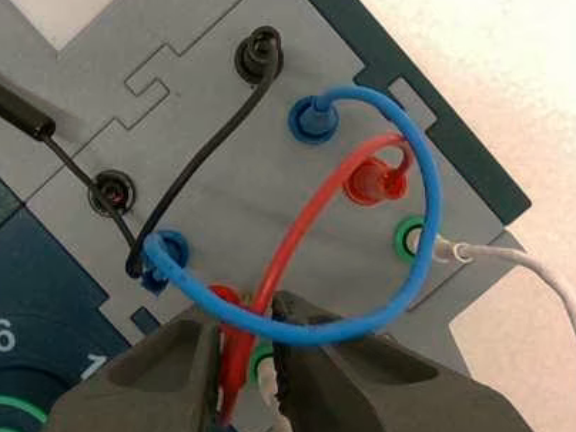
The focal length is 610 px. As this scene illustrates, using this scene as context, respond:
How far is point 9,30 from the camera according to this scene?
0.164 meters

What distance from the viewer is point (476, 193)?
185 millimetres

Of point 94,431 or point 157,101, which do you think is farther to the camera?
point 157,101

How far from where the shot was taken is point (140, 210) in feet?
0.568

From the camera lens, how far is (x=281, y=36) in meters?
0.172

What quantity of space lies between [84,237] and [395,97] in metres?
0.099

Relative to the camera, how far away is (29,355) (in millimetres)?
175

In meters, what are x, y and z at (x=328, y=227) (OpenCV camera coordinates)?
(0.011, 0.003, 0.180)

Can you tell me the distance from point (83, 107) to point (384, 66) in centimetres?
8.7

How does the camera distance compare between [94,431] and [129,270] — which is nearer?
[94,431]

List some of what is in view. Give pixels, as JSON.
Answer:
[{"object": "blue cable", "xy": [354, 327]}, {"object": "red wire", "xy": [307, 223]}]

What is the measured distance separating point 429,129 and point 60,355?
12.8 centimetres

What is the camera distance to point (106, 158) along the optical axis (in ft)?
0.560

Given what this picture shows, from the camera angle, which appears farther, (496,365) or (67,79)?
(496,365)

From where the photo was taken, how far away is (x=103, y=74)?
16.8 centimetres

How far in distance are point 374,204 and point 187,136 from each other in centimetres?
5.8

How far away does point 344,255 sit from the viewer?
182 millimetres

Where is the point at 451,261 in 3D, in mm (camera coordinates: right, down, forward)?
(47, 13, 183)
